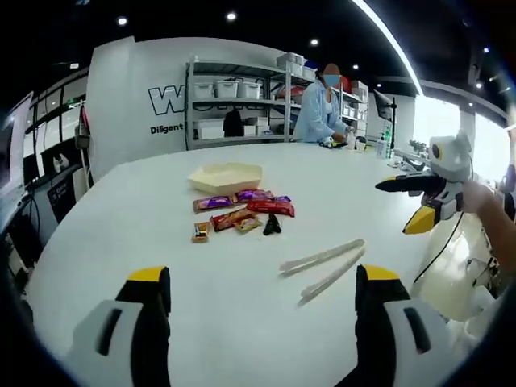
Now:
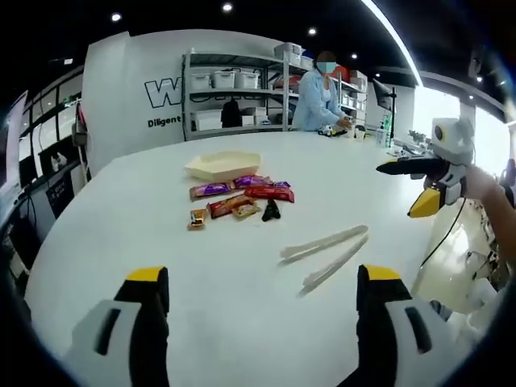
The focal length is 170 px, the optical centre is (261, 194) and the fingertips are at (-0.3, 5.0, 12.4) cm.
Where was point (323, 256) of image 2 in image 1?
[320, 269]
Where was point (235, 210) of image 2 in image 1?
[237, 224]
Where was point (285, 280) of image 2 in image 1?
[285, 292]
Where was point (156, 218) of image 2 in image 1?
[159, 229]
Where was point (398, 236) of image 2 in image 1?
[395, 249]
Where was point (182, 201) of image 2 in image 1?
[186, 212]
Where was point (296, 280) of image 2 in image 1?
[294, 291]
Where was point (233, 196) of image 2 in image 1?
[235, 210]
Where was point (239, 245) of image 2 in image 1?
[241, 258]
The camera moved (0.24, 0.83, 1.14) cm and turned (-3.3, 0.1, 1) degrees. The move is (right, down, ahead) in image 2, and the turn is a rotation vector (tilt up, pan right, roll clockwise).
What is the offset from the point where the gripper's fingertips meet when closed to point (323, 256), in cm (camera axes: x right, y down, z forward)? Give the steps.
Same point in image 1: (320, 269)
Lens distortion: too large to triangulate
Depth ~ 18.8 cm
Right of the camera ~ 7.5 cm
Down from the camera ~ 7.6 cm
From the fingertips = (right, down, depth) - fingertips = (7.5, 7.6, 18.8) - (-0.3, 5.0, 12.4) = (7.8, 2.6, 6.4) cm
Between the fingers? no
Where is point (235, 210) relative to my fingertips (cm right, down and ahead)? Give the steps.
Same point in image 1: (237, 224)
Lens distortion: small
Without the rotation = (237, 224) rotated by (3.3, -0.1, -1) degrees = (237, 214)
Shift in y = 214 - 210 = 4 px, too small to triangulate
Depth ~ 26.8 cm
Right of the camera ~ -4.2 cm
Down from the camera ~ 2.7 cm
From the fingertips = (right, down, depth) - fingertips = (-4.2, 2.7, 26.8) - (-0.3, 5.0, 12.4) = (-3.9, -2.3, 14.4) cm
Between the fingers? no
